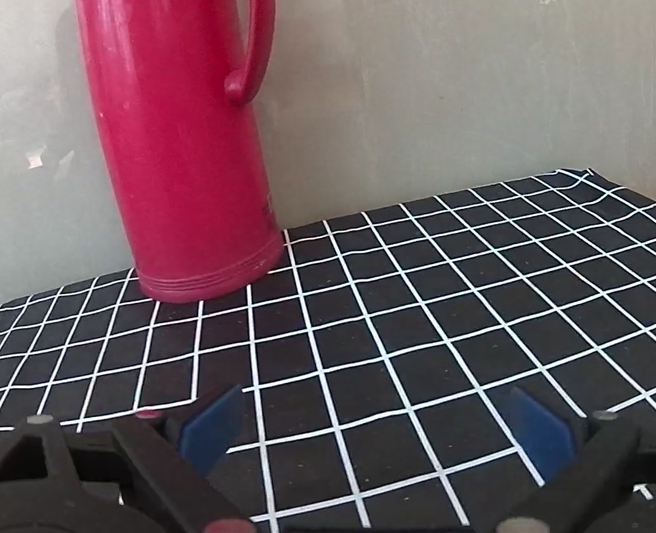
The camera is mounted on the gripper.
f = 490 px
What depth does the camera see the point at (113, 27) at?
30.0cm.
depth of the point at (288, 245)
44.5cm.
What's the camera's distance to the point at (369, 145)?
48.2cm.
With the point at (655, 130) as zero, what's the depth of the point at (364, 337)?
-22.1cm.
